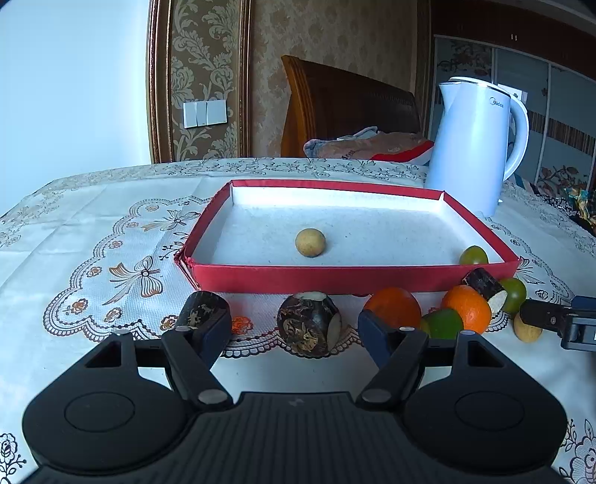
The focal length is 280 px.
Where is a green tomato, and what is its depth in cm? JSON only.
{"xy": [514, 286], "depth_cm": 19.5}
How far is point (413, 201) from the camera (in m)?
0.382
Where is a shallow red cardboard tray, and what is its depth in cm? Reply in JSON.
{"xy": [218, 278], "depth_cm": 20.6}
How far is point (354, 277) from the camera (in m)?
0.211
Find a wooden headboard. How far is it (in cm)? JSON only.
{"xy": [334, 103], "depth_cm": 129.9}
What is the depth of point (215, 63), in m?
0.808
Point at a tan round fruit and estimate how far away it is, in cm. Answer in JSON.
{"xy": [309, 239], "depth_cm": 26.0}
